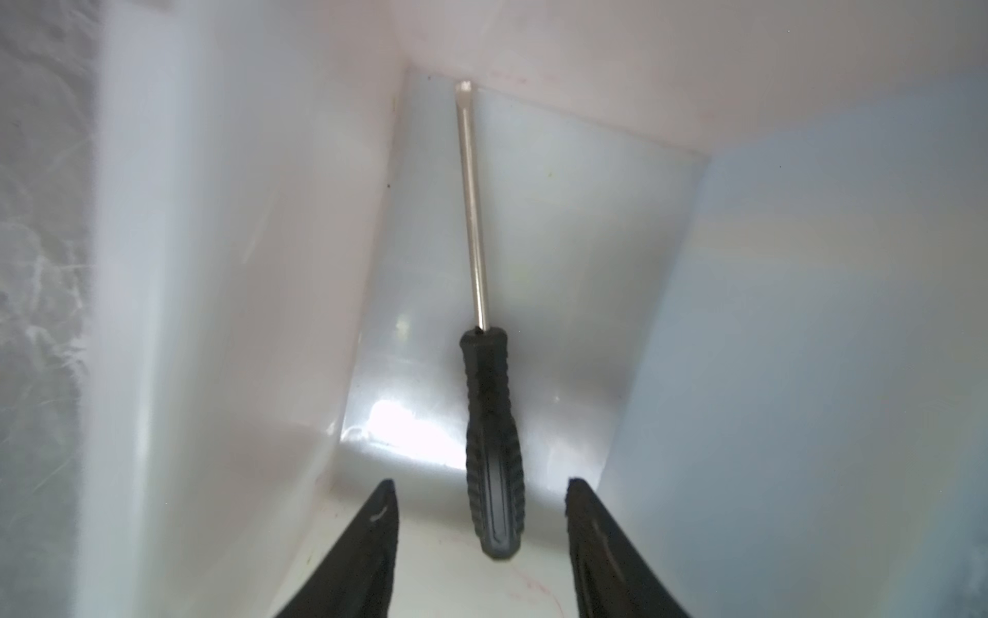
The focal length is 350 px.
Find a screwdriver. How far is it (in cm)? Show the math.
Position in the image: (495, 475)
Edge pixels: (464, 80), (501, 559)
Size in pixels = √((501 - 464)² + (559 - 80)²) = 480 px
True size ≈ 15.2 cm
Distance = focal length × true size / size in pixels = 350 × 15.2 / 480 = 11.1 cm
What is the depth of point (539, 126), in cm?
11.2
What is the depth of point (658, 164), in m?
0.114
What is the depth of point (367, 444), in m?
0.134
